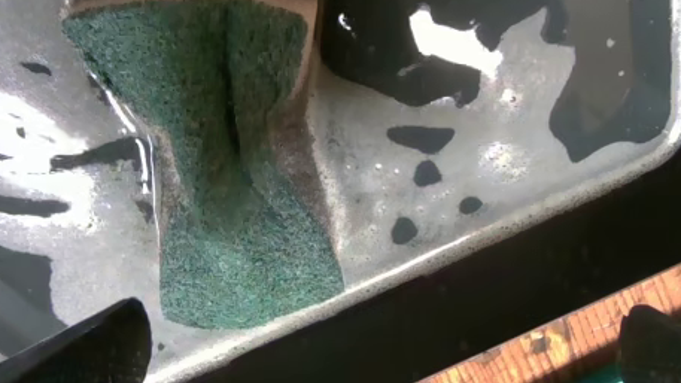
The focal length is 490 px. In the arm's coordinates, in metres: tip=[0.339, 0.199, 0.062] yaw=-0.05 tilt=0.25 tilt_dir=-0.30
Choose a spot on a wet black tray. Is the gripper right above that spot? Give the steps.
Wet black tray: at (622, 184)
Where the gripper would land: (332, 164)
Error right in the picture ~ 0.108 m
Error up in the picture ~ -0.022 m
Picture right, in the arm's axes = (cos(yaw), sin(yaw)) = (cos(-0.05), sin(-0.05)) = (0.999, -0.050)
Picture up, in the arm's axes = (-sin(yaw), cos(yaw)) = (0.050, 0.999)
Move = error right * picture right + error up * picture up = 0.108 * (0.999, -0.050) + (-0.022) * (0.050, 0.999) = (0.107, -0.027) m
Target = tip + move = (0.339, 0.199) + (0.107, -0.027) = (0.446, 0.172) m
Length of the move = sqrt(0.107**2 + (-0.027)**2) = 0.110 m
Lined up (within 0.02 m)? 0.110 >= 0.02, so no
